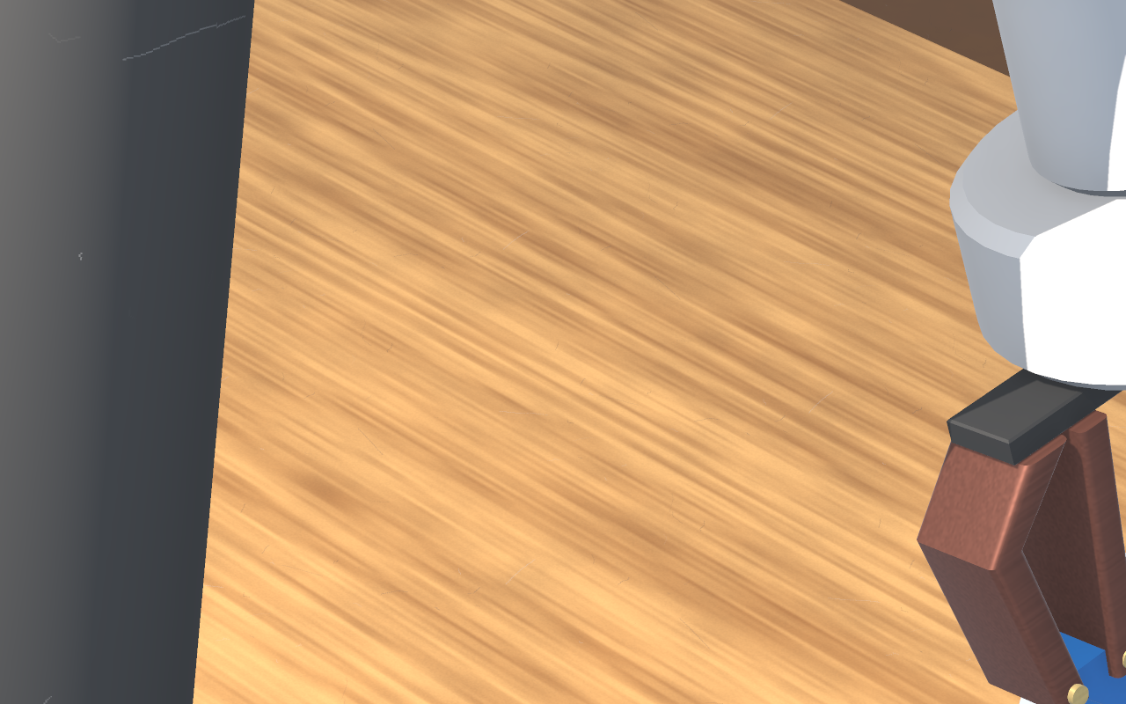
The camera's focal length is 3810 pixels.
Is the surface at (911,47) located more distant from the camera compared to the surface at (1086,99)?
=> Yes
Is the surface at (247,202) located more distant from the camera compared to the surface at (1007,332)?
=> Yes
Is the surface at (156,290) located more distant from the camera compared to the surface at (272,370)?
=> No
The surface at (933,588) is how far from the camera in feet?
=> 4.1
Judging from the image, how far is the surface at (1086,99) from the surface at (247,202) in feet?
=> 2.5
